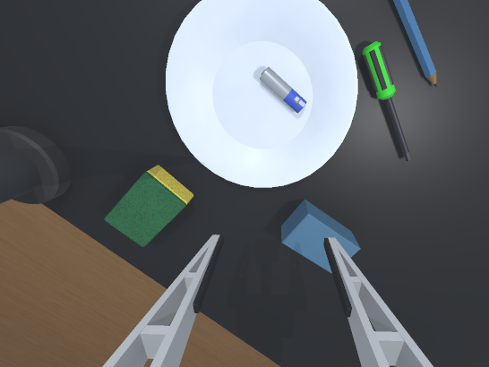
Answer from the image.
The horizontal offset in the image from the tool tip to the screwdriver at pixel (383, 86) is 10.3 centimeters right.
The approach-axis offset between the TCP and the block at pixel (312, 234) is 11.8 centimeters.
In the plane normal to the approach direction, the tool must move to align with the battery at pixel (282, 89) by 0.7 centimeters right and 7.3 centimeters up.
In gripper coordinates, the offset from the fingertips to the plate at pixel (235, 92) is 4.2 centimeters left, 7.0 centimeters up and 15.3 centimeters forward.
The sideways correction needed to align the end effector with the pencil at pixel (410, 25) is 12.1 centimeters right.
